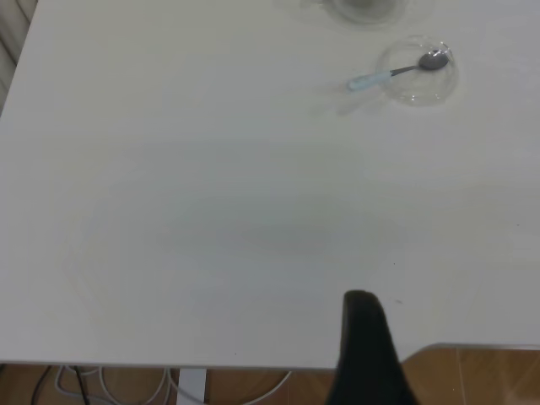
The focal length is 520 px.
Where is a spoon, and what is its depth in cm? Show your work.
Location: (435, 59)
Edges: (350, 90), (446, 56)
Size in pixels = sqrt((446 - 350)**2 + (90 - 56)**2) = 102 px
Actual size ~ 11.7 cm
Depth = focal length * actual size / size in pixels = 520 * 11.7 / 102 = 59.6 cm
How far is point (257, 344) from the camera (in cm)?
45.6
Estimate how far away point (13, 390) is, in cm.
132.1
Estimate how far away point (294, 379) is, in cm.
131.8
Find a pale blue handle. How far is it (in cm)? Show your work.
Location: (364, 82)
Edges: (347, 87), (391, 73)
Size in pixels = sqrt((391 - 347)**2 + (87 - 73)**2) = 46 px
Actual size ~ 5.1 cm
Depth = focal length * actual size / size in pixels = 520 * 5.1 / 46 = 57.7 cm
